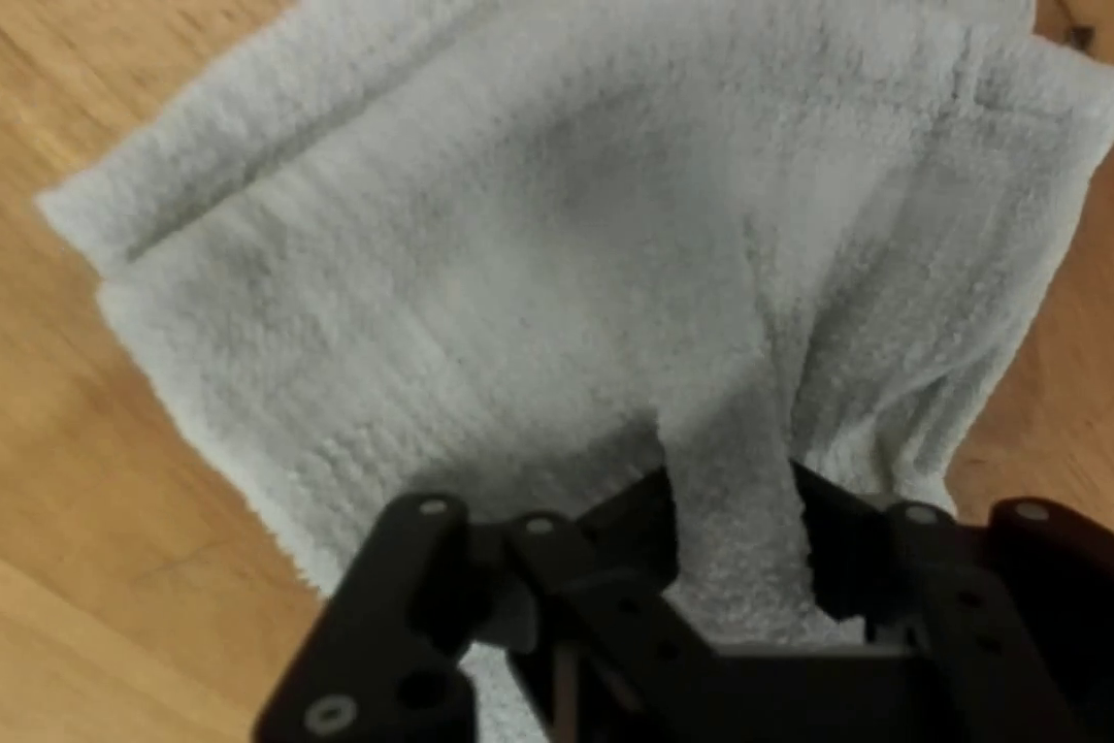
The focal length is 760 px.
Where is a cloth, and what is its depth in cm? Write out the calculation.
Position in the image: (522, 249)
Endpoints: (108, 321), (1028, 321)
Size in pixels = 1028 - 108 = 920 px
Physical size ≈ 18.4 cm
Distance = focal length × physical size / size in pixels = 760 × 18.4 / 920 = 15.2 cm
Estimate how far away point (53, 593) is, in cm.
15.7
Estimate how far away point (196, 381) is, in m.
0.141
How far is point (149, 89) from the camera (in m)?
0.131
